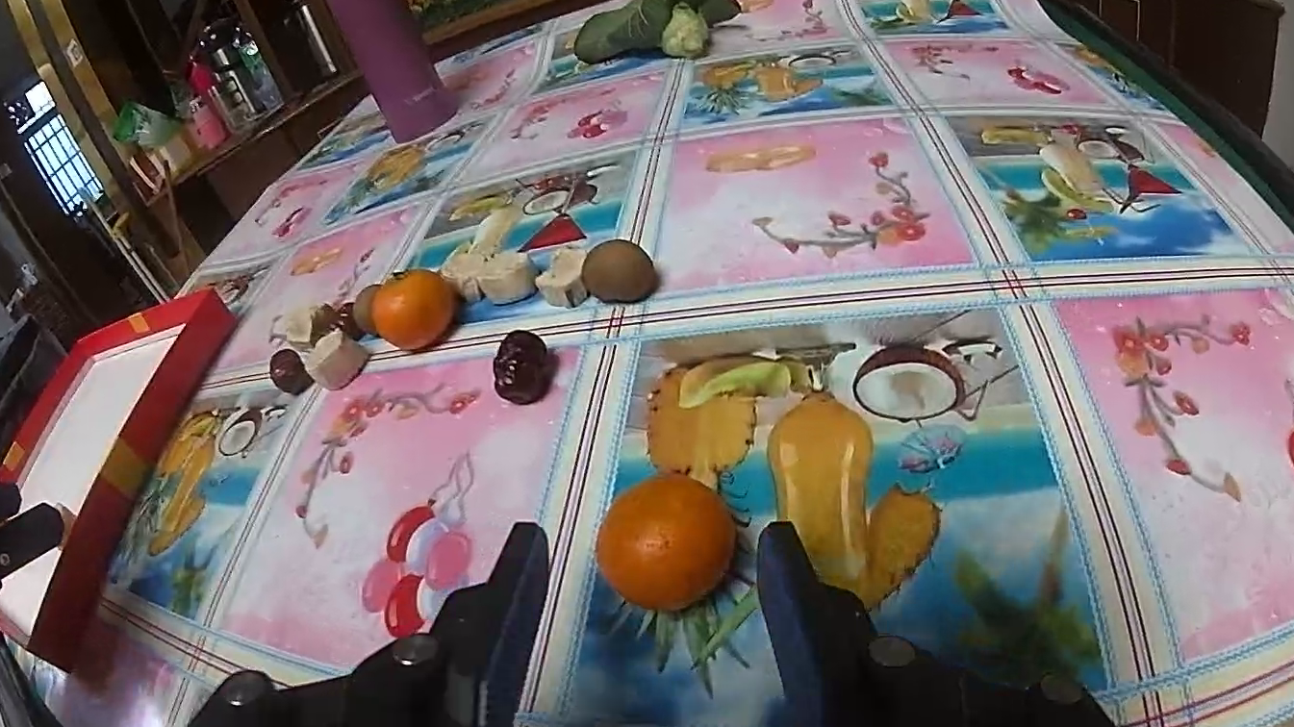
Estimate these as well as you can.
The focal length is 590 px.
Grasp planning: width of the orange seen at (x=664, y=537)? 3.0 cm wide.
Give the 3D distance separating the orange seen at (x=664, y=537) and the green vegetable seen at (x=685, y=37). 40.1 cm
